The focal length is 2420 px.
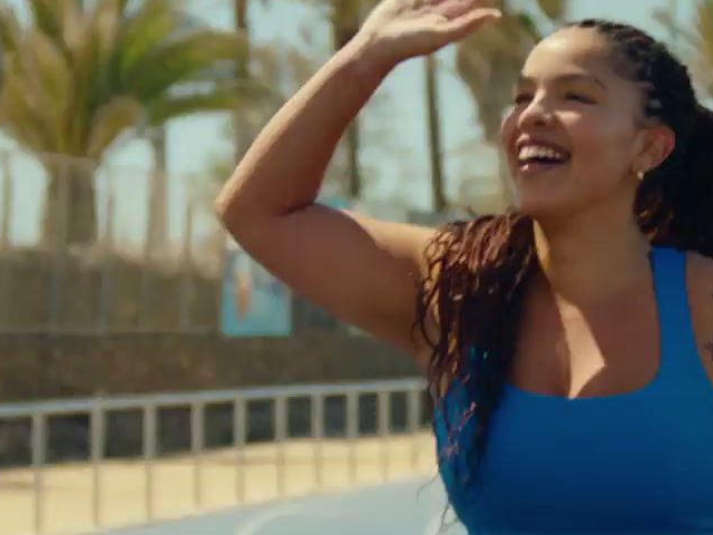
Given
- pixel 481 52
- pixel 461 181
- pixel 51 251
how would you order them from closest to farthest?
pixel 51 251 < pixel 481 52 < pixel 461 181

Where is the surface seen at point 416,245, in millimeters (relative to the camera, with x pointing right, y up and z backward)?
(93, 34, -3763)

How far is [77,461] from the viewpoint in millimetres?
27995

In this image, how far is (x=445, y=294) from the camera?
3618 mm

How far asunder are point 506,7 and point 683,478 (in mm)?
41151

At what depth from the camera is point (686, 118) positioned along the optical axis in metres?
3.79

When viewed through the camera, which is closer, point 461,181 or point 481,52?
point 481,52

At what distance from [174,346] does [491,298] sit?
1147 inches

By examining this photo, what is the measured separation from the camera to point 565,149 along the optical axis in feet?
11.8

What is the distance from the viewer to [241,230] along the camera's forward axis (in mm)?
3758

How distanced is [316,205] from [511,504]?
0.64m

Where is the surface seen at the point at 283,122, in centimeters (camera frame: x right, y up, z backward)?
(-11, 22, -373)

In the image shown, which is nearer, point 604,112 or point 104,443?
point 604,112

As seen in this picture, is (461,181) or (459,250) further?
(461,181)

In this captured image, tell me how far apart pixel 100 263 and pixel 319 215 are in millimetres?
26939

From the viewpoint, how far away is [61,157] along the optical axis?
28.7 m

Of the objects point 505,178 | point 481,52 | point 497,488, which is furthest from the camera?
point 481,52

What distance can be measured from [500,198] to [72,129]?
24377 millimetres

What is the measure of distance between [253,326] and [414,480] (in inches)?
376

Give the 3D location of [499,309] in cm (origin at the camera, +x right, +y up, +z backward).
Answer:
(21, -6, -354)

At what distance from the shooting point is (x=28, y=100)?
3209 cm

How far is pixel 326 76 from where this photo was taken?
3680 millimetres

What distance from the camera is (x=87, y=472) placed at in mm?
26235
